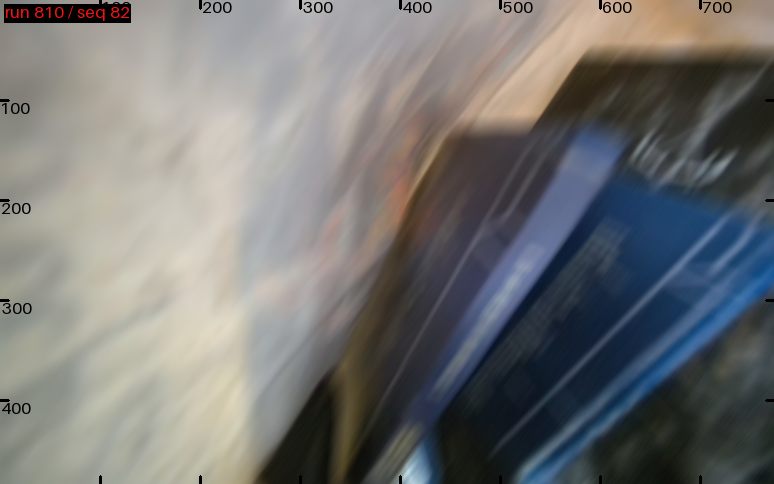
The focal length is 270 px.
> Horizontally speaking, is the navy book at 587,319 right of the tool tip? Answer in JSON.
{"answer": true}
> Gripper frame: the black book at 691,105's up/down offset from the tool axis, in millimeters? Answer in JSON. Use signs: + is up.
{"up_mm": 84}
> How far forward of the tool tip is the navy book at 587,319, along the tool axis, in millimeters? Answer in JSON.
{"answer_mm": 14}
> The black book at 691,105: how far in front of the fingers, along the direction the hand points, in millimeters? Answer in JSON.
{"answer_mm": 53}
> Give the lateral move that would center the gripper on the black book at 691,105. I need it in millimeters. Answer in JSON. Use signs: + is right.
{"right_mm": 118}
